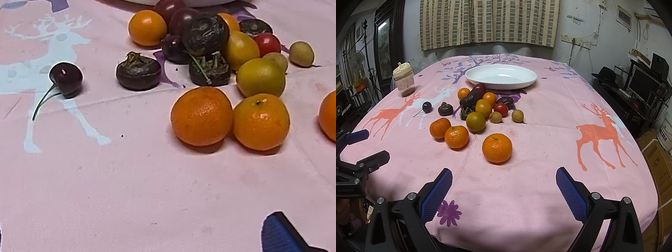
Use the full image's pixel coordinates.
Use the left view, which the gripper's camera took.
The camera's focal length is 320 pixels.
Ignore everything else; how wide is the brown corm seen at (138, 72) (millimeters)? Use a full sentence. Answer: The width across the brown corm seen at (138, 72) works out to 38 mm.
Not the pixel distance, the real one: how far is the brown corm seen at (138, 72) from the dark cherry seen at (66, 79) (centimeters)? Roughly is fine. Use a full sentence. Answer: The straight-line distance between the brown corm seen at (138, 72) and the dark cherry seen at (66, 79) is 6 cm.
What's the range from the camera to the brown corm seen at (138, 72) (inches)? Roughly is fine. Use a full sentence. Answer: The camera sees the brown corm seen at (138, 72) at a depth of 10 in.
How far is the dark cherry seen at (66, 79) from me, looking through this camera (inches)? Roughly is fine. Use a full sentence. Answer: The dark cherry seen at (66, 79) lies at roughly 10 in from the camera.
